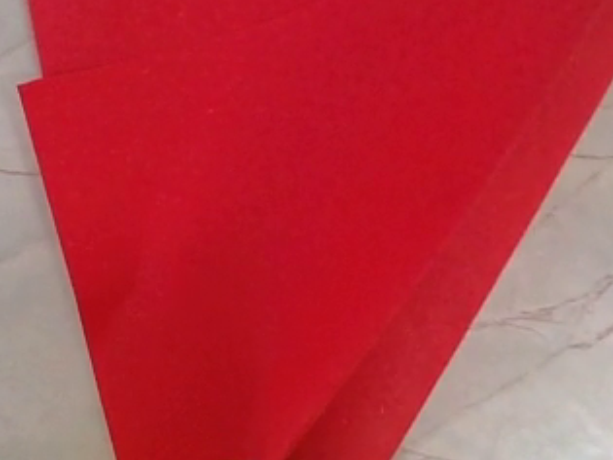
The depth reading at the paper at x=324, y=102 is 102 mm.
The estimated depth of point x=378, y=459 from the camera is 102 mm.
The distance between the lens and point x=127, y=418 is 98 mm.
